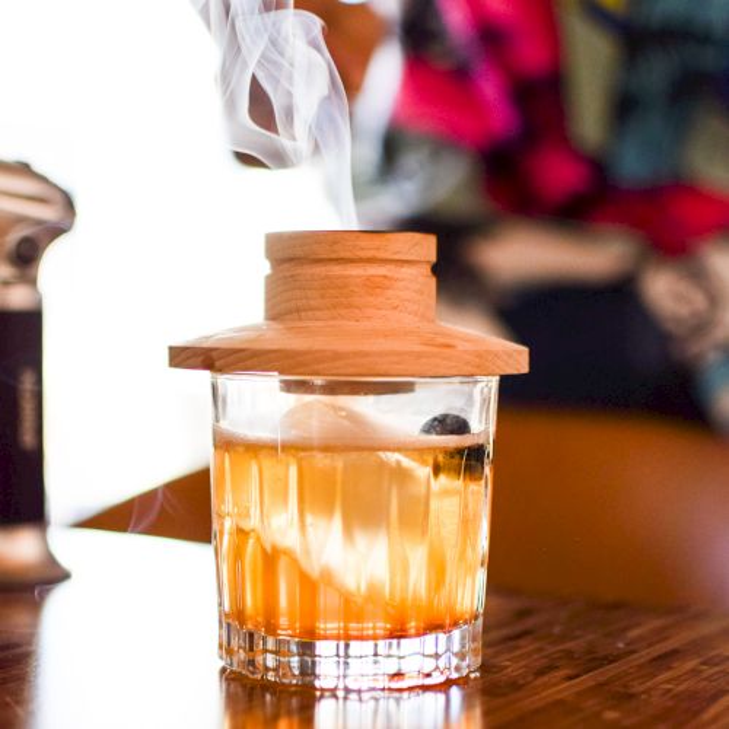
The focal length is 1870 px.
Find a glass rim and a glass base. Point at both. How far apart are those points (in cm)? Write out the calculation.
Glass rim: pixel (350, 378), depth ≈ 53.6 cm
Glass base: pixel (355, 659), depth ≈ 53.9 cm
Difference across the image ≈ 8.1 cm
Depth difference = 53.9 - 53.6 = 0.3 cm
Distance = √(difference across the image² + depth difference²) = √(8.1² + 0.3²) = 8.1 cm
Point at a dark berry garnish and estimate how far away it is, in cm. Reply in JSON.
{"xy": [446, 426], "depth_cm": 54.6}
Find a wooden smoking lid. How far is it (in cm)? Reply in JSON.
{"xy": [350, 315], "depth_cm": 54.5}
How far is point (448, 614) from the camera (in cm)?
55.3
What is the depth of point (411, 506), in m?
0.541
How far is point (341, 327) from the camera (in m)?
0.536
